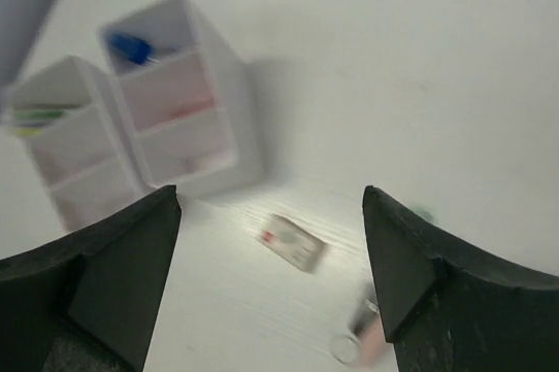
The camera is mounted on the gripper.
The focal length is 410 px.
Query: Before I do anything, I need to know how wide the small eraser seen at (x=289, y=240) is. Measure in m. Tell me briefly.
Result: The small eraser seen at (x=289, y=240) has a width of 0.032 m.
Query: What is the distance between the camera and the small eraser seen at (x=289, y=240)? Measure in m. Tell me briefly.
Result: The small eraser seen at (x=289, y=240) has a depth from the camera of 0.373 m.
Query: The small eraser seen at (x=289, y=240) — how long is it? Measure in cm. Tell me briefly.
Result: The actual length of the small eraser seen at (x=289, y=240) is close to 5.6 cm.
